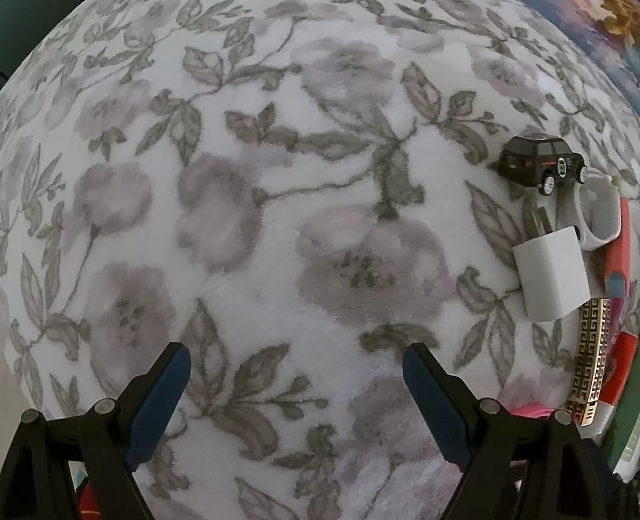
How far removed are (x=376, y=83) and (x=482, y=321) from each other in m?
0.146

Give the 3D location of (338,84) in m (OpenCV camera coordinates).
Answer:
(0.013, -0.103, 0.151)

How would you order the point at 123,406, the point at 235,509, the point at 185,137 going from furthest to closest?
the point at 185,137, the point at 235,509, the point at 123,406

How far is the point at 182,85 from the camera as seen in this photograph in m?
0.151

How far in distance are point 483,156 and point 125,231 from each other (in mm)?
207

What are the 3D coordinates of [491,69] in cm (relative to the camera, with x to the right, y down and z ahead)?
(13.4, -14.4, 16.0)

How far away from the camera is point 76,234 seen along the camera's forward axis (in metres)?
0.132

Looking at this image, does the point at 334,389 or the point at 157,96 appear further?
the point at 157,96

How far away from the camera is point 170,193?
0.137 metres

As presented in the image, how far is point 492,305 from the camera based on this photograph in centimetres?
13.1

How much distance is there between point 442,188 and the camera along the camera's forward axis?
141mm

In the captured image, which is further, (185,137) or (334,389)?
(185,137)

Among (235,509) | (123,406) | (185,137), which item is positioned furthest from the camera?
(185,137)

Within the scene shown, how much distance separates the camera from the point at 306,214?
13.6 cm

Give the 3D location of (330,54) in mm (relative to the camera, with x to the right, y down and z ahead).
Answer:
(10, -133, 156)

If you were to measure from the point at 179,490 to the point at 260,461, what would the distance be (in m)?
0.055

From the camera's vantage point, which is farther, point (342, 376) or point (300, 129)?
point (300, 129)

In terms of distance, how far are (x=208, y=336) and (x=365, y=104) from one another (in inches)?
5.83

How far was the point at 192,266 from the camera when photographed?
131 mm

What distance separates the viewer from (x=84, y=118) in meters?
0.148

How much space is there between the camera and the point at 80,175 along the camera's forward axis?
0.139m

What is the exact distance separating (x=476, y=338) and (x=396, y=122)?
0.121 meters

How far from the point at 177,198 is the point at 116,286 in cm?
5.8
